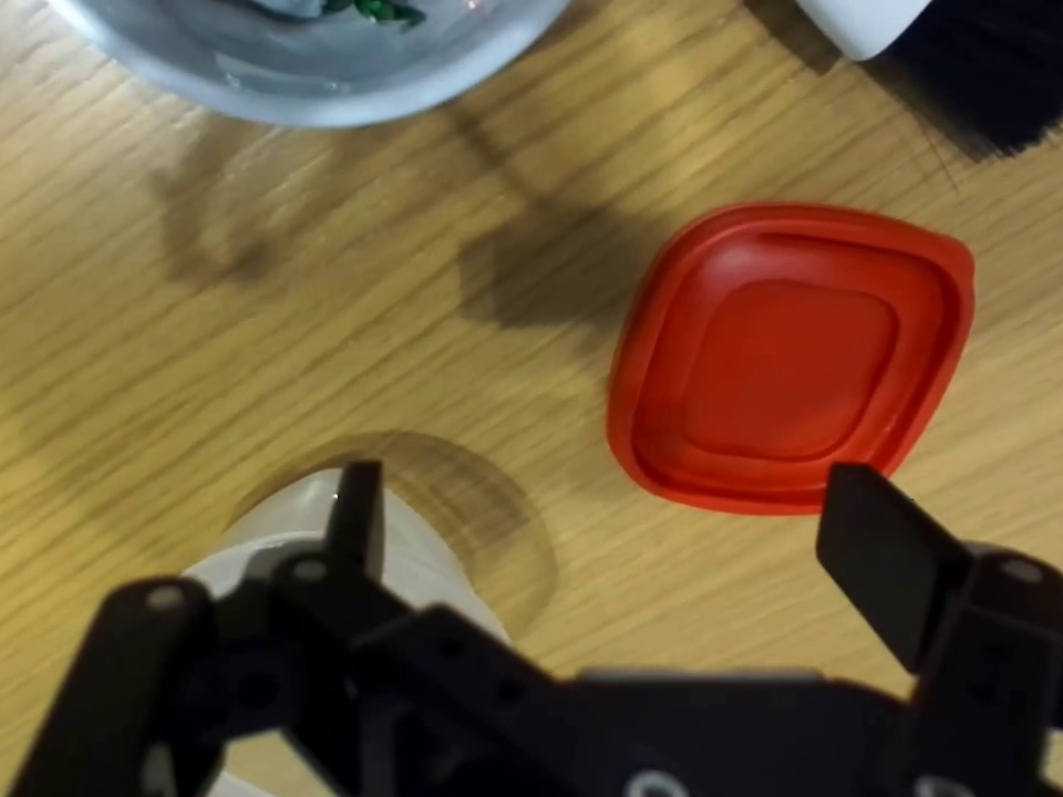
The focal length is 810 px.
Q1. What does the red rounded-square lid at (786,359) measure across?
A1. roughly 11.5 centimetres

